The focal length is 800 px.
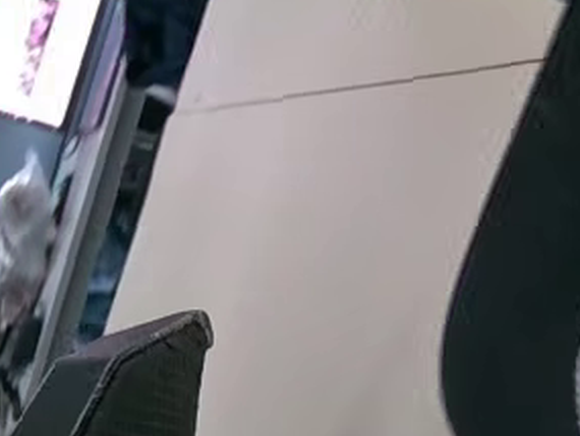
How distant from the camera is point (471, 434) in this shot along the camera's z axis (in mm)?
172

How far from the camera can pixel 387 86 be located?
329mm

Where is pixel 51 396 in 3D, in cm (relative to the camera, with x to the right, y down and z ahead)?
(-2.1, 1.6, 7.6)

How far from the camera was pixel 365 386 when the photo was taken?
0.270 metres

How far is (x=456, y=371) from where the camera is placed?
0.183m

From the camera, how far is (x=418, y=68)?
0.308 meters

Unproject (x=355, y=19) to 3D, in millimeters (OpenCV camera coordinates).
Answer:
(32, -94, 384)

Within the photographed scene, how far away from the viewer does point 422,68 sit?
0.304m

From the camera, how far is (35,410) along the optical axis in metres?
0.074

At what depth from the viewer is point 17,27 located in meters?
1.506

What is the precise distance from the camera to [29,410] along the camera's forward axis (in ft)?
0.244
